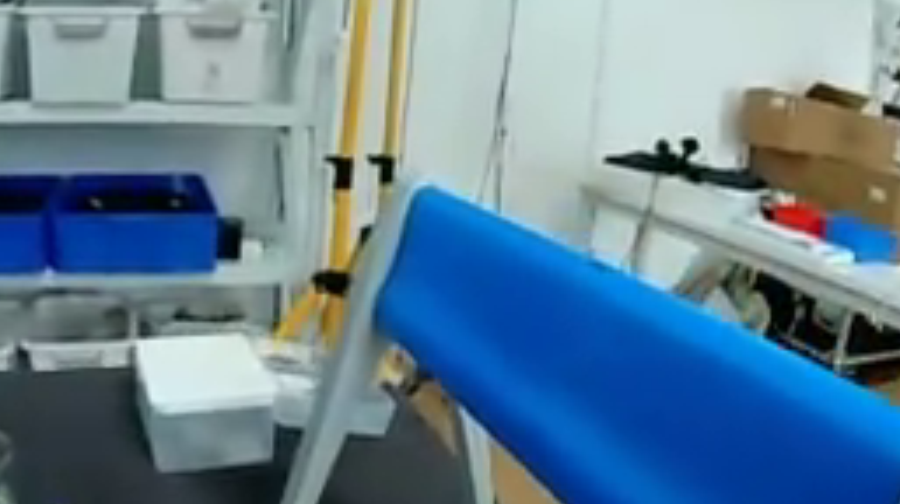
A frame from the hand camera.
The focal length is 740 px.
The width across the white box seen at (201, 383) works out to 4.1 inches.
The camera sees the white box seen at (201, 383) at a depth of 23.2 inches.
